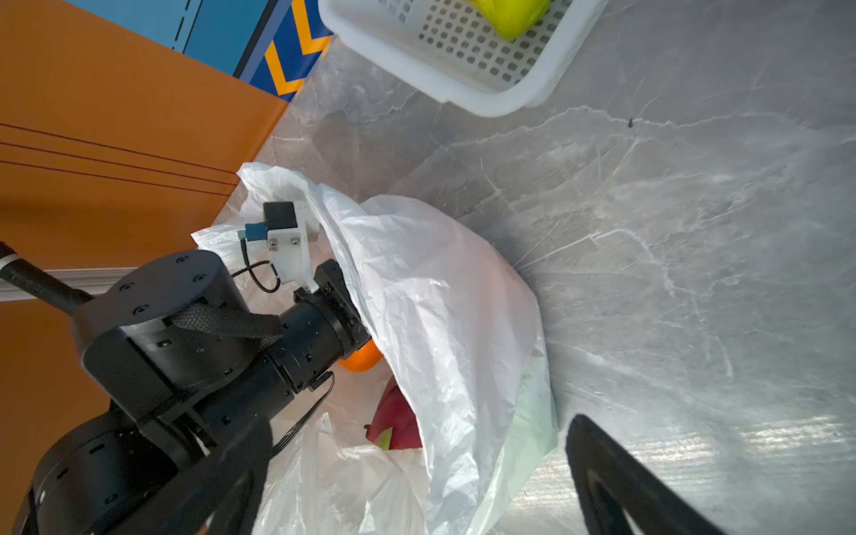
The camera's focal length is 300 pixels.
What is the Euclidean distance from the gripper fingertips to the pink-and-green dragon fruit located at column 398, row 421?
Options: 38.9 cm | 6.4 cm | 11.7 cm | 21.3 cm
21.3 cm
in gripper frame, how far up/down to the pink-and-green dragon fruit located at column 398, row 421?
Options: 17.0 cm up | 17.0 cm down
17.0 cm down
